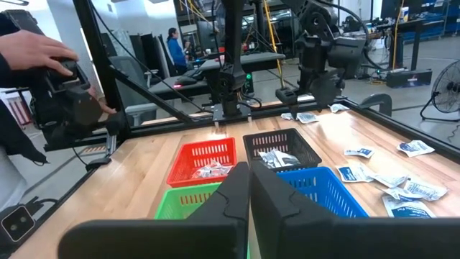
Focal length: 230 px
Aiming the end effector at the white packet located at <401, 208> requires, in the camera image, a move down.
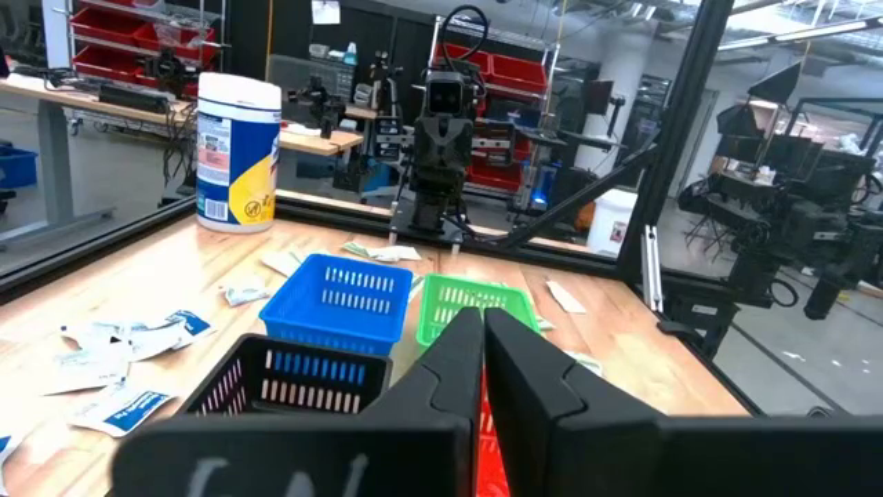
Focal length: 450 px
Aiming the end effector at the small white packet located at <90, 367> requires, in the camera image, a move down.
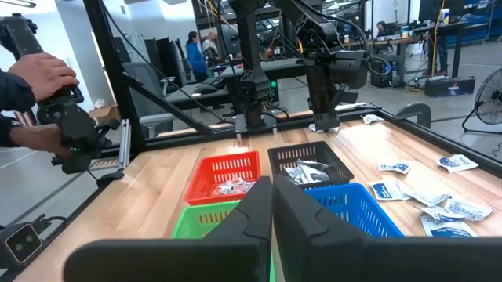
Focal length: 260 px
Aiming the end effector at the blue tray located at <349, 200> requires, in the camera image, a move down.
